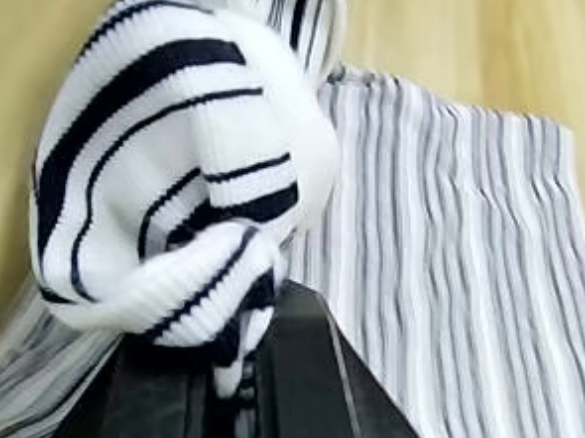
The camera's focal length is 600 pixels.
Question: How much more depth does the point at (415, 127) have than the point at (439, 272) in millimeters?
Answer: around 58mm

Question: Estimate the distance between the camera and the point at (260, 240). (Unit: millimeters)
Answer: around 70mm

Question: Report the depth value at the point at (10, 32). (Unit: millimeters)
Answer: around 272mm

Question: Under 100mm from the camera, the point at (264, 343)?
Answer: yes

Question: Along the viewing direction, how far away is the point at (266, 187) in millimeters?
Answer: around 73mm

